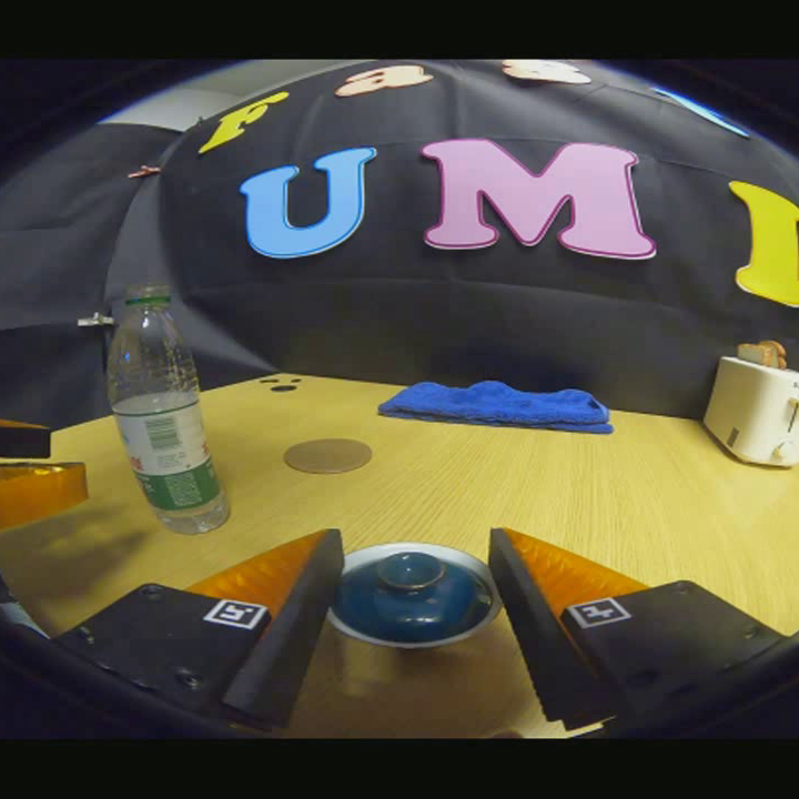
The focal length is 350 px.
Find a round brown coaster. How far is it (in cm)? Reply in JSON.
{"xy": [327, 454], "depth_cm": 41.2}
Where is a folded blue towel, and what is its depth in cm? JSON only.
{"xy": [497, 405], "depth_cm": 54.9}
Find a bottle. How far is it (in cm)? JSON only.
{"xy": [163, 427], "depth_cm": 20.2}
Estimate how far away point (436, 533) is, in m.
0.266
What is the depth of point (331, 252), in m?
0.624
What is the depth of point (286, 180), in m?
0.577
